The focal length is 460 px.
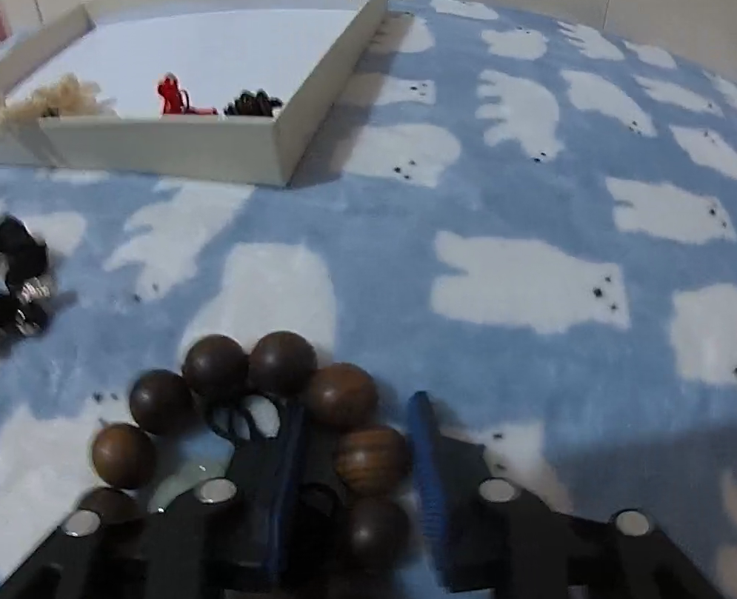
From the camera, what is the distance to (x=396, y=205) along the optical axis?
0.584ft

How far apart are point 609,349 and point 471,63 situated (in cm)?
21.3

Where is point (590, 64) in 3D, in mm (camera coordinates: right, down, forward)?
(164, -169, 271)

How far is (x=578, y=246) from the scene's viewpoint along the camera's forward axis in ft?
0.541

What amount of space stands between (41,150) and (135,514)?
7.93 inches

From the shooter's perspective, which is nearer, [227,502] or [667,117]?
[227,502]

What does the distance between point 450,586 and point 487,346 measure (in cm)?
8.3

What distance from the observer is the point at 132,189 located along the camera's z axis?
0.187 m

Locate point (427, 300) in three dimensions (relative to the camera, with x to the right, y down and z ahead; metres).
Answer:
(0.020, 0.001, 0.149)

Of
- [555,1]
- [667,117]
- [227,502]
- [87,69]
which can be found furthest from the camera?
[555,1]

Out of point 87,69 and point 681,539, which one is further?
point 87,69

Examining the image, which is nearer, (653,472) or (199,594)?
(199,594)

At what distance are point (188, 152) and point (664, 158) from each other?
242 millimetres

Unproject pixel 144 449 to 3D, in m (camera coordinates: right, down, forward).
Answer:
(-0.059, 0.040, 0.106)

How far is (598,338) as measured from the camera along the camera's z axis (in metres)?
0.139

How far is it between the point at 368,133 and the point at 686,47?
41.3 centimetres

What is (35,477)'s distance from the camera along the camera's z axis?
0.106m

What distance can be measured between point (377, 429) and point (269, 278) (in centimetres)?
7.0

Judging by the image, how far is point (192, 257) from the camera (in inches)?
6.34

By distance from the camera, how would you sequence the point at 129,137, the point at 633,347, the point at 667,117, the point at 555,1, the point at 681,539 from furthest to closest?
the point at 555,1 → the point at 667,117 → the point at 129,137 → the point at 633,347 → the point at 681,539

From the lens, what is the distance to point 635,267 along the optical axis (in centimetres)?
15.8

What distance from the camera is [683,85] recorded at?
0.871 ft

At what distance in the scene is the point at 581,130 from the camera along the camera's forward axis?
0.217 m
